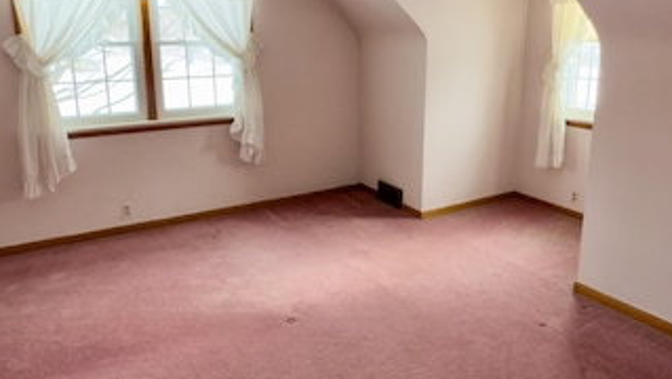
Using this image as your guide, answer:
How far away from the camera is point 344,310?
127 inches

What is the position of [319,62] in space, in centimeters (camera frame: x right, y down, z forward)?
(-13, -111, 480)

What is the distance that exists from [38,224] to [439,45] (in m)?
3.15

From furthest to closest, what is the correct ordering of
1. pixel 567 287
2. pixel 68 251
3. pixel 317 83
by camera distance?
1. pixel 317 83
2. pixel 68 251
3. pixel 567 287

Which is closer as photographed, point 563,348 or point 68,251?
point 563,348

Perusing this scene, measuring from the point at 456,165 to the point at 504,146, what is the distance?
1.83ft

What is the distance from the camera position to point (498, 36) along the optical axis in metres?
4.49

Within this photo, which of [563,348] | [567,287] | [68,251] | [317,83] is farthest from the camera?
[317,83]

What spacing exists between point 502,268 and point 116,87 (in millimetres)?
2982

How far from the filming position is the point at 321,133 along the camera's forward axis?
501cm

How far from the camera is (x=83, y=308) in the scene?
3282 mm

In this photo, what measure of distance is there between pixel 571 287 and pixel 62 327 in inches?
113

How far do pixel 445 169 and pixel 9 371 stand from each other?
3.20m

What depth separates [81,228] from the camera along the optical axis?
4195 mm

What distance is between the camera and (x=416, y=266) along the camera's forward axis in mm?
3756

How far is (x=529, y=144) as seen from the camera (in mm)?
4830

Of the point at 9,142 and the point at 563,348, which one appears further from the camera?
the point at 9,142

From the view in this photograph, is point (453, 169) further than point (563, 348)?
Yes

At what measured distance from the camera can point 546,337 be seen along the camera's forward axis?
290cm

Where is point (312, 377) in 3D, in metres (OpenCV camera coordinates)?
(-0.10, 0.84, 2.63)

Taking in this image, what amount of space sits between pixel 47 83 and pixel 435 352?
292cm

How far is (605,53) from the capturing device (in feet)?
9.54

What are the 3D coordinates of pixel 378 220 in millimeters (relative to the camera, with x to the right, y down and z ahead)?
(353, 234, 4576)
